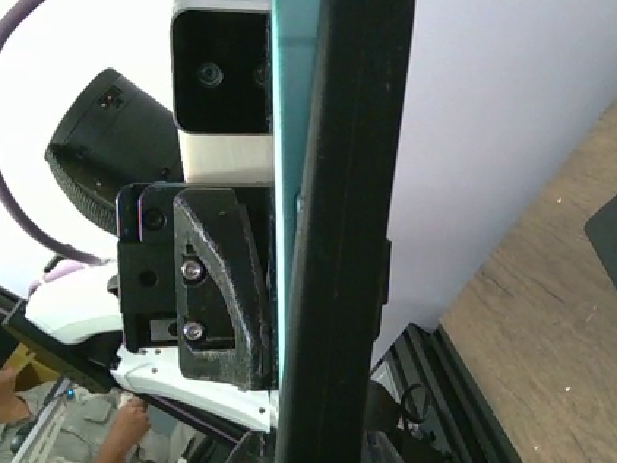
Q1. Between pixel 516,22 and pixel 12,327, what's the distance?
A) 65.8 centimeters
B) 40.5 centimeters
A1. A

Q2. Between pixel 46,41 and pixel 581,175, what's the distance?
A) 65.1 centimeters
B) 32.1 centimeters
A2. A

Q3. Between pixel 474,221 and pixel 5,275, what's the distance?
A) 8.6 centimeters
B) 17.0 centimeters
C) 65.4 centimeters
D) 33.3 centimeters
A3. C

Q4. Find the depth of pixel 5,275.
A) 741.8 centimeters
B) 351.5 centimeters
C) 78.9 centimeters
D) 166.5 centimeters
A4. C

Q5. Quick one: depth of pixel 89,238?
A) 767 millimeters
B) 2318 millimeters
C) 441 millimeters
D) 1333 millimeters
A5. A

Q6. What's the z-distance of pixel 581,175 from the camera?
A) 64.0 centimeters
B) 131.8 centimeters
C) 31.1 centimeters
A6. A

